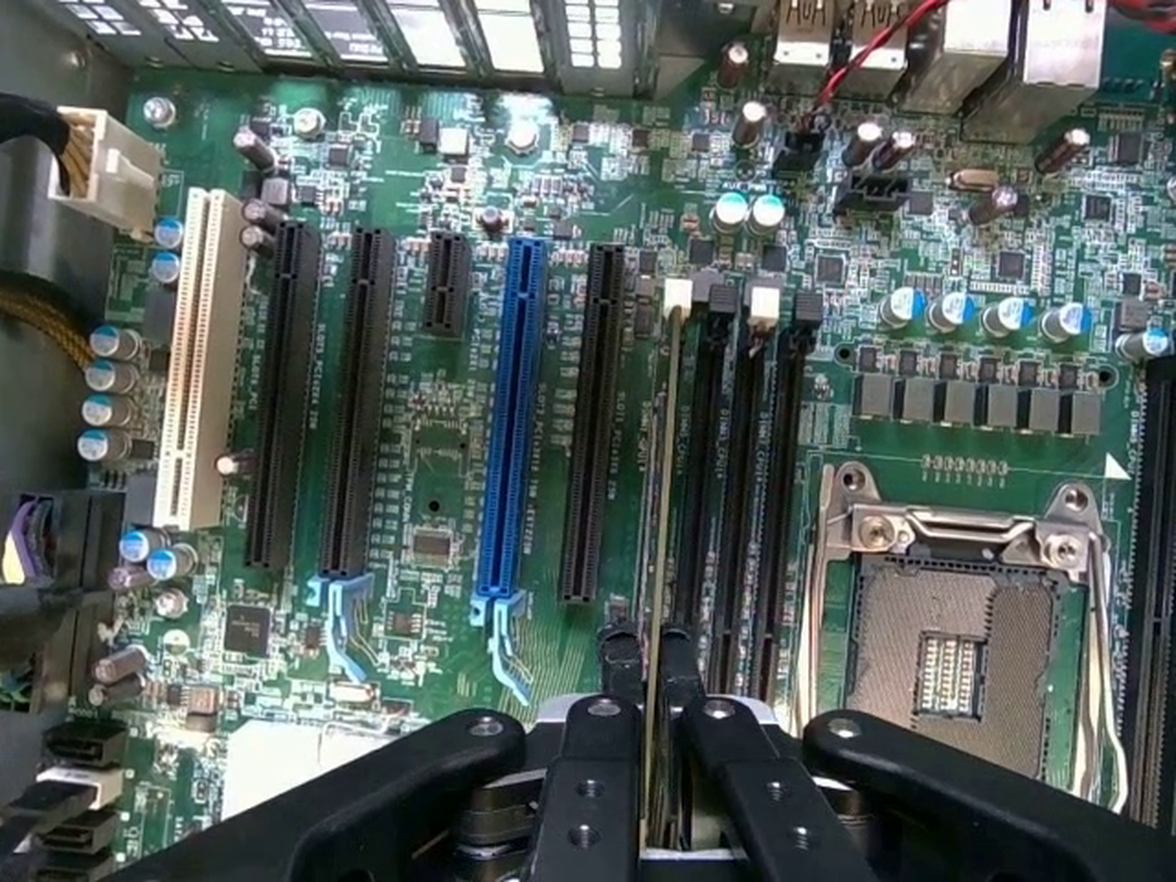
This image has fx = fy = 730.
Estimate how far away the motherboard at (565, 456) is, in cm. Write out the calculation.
True size ≈ 27.6 cm
Opposite edges: (94, 467), (1143, 444)
Size in pixels = √((1143 - 94)² + (467 - 444)²) = 1049 px
Depth = focal length × true size / size in pixels = 730 × 27.6 / 1049 = 19.2 cm
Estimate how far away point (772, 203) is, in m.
0.180
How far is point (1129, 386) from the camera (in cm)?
18.3
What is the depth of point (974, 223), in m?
0.186
